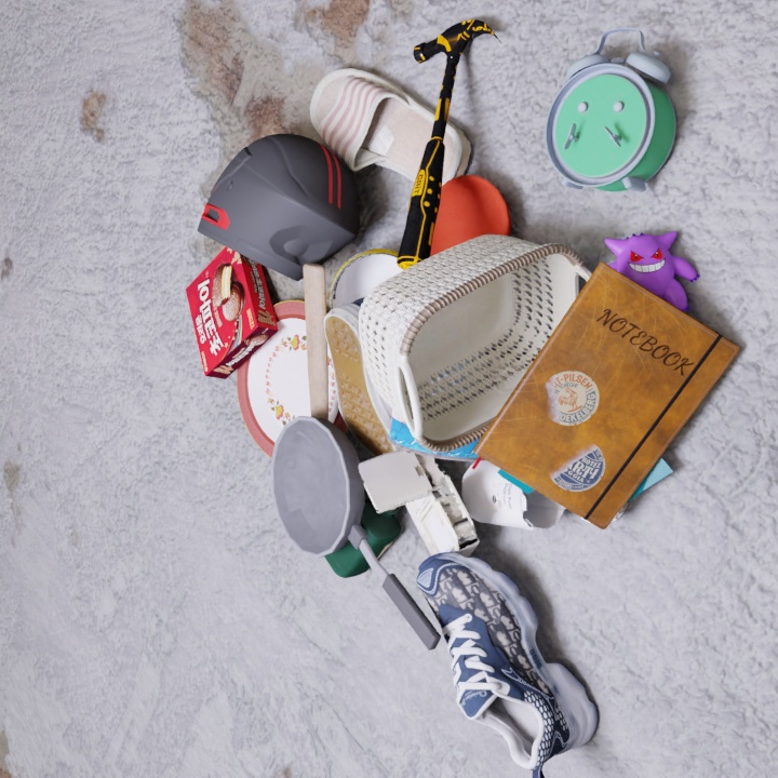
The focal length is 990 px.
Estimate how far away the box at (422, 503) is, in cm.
115.4
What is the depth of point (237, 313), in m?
1.398
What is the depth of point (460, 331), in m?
0.973
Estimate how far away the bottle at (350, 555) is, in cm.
126.7
